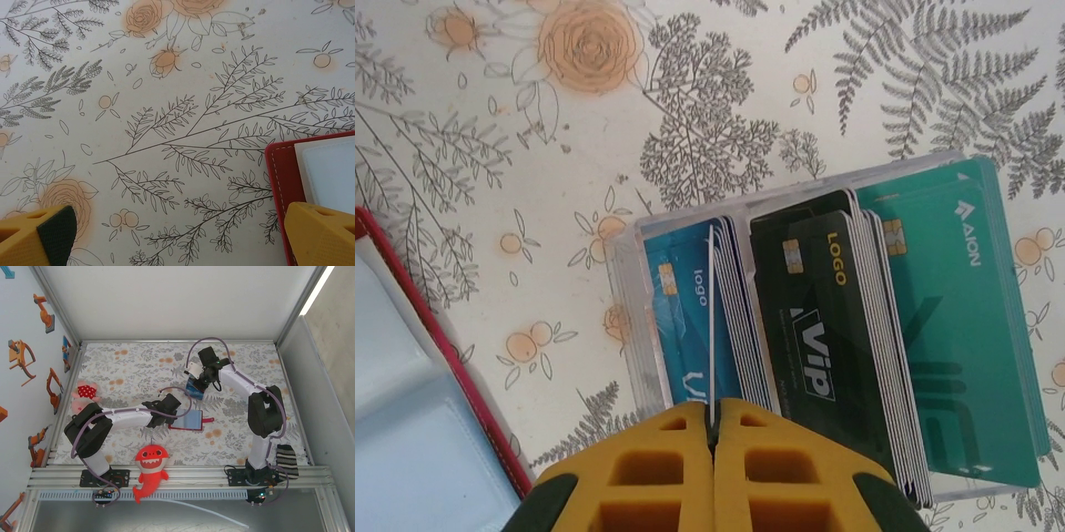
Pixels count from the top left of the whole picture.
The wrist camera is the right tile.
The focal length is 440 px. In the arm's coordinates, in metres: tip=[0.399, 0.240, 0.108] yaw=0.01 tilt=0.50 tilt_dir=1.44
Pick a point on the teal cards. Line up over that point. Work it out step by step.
Teal cards: at (954, 322)
Spot straight below the gripper: (701, 373)
Gap right in the image: about 0.072 m
Gap up in the image: about 0.017 m
Image right, in the arm's axes = (cos(yaw), sin(yaw)) = (cos(0.01), sin(0.01)) = (1.000, 0.010)
Image up, in the arm's axes = (-sin(yaw), cos(yaw)) = (-0.010, 1.000)
Move = gap right * image right + gap up * image up = 0.072 * (1.000, 0.010) + 0.017 * (-0.010, 1.000) = (0.072, 0.018) m
Target = tip + move = (0.399, 0.240) + (0.072, 0.018) = (0.471, 0.258) m
Length of the move = sqrt(0.072^2 + 0.018^2) = 0.074 m
Already lined up (within 0.02 m)? 0.074 >= 0.02, so no
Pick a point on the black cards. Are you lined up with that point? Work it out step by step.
Black cards: at (809, 333)
Spot straight below the gripper: (701, 373)
Gap right in the image: about 0.035 m
Gap up in the image: about 0.014 m
Image right, in the arm's axes = (cos(yaw), sin(yaw)) = (cos(0.01), sin(0.01)) = (1.000, 0.010)
Image up, in the arm's axes = (-sin(yaw), cos(yaw)) = (-0.010, 1.000)
Move = gap right * image right + gap up * image up = 0.035 * (1.000, 0.010) + 0.014 * (-0.010, 1.000) = (0.035, 0.014) m
Target = tip + move = (0.399, 0.240) + (0.035, 0.014) = (0.434, 0.254) m
Length of the move = sqrt(0.035^2 + 0.014^2) = 0.038 m
Lined up (within 0.02 m)? 0.038 >= 0.02, so no
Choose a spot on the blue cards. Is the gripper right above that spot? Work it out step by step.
Blue cards: at (676, 333)
Spot straight below the gripper: (701, 373)
Gap right in the image: about -0.009 m
Gap up in the image: about 0.013 m
Image right, in the arm's axes = (cos(yaw), sin(yaw)) = (cos(0.01), sin(0.01)) = (1.000, 0.010)
Image up, in the arm's axes = (-sin(yaw), cos(yaw)) = (-0.010, 1.000)
Move = gap right * image right + gap up * image up = -0.009 * (1.000, 0.010) + 0.013 * (-0.010, 1.000) = (-0.009, 0.013) m
Target = tip + move = (0.399, 0.240) + (-0.009, 0.013) = (0.390, 0.253) m
Length of the move = sqrt((-0.009)^2 + 0.013^2) = 0.016 m
Lined up (within 0.02 m)? 0.016 < 0.02, so yes
